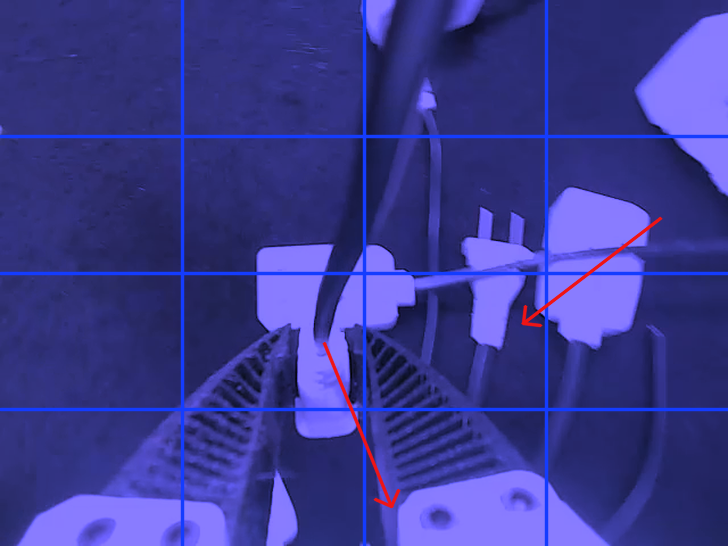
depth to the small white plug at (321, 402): 12.3 centimeters
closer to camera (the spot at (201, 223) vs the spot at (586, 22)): The spot at (201, 223)
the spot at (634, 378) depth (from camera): 20.0 centimeters
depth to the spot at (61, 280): 20.5 centimeters
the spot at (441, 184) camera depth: 22.1 centimeters
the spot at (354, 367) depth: 12.2 centimeters
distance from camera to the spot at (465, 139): 22.7 centimeters
